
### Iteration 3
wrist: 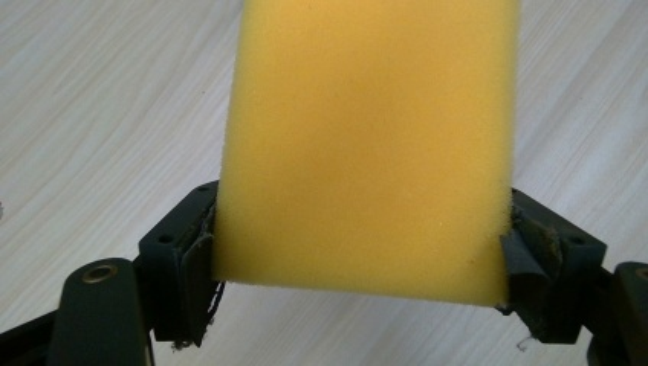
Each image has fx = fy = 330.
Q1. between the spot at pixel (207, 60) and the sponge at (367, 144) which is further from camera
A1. spot at pixel (207, 60)

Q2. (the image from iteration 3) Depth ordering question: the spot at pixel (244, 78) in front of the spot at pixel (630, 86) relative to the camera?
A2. yes


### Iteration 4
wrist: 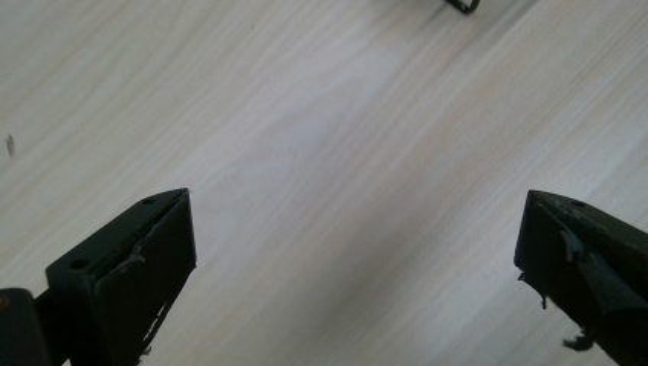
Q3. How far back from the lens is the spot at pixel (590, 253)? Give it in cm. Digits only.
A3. 6.8

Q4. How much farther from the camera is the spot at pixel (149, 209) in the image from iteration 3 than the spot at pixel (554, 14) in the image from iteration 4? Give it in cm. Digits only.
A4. 5.2

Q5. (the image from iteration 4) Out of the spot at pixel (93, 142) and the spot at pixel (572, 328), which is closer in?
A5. spot at pixel (572, 328)

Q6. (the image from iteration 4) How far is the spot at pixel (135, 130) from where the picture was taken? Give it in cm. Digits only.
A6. 21.0

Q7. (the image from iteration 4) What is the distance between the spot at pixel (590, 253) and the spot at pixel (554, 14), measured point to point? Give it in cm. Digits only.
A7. 18.1

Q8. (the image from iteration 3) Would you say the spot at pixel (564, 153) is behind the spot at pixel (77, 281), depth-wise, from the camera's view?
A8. yes

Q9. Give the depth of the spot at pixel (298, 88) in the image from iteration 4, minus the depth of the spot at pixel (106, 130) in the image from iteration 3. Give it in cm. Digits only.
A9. -5.6

